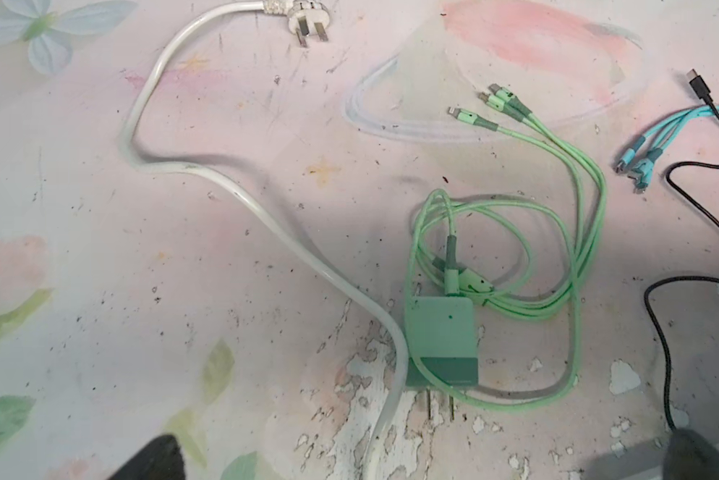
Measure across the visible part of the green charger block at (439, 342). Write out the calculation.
True size ≈ 3.8 cm
Endpoints: (408, 343), (476, 341)
Apparent size = √((476 - 408)² + (343 - 341)²) = 68 px
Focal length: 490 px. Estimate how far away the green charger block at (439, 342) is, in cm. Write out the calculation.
Distance = focal length · true size / apparent size = 490 · 3.8 / 68 = 27.4 cm
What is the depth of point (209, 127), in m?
0.353
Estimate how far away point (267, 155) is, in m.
0.347
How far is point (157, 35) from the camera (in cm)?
38.9
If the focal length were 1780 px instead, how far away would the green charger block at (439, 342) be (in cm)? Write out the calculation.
Distance = focal length · true size / apparent size = 1780 · 3.8 / 68 = 99.5 cm
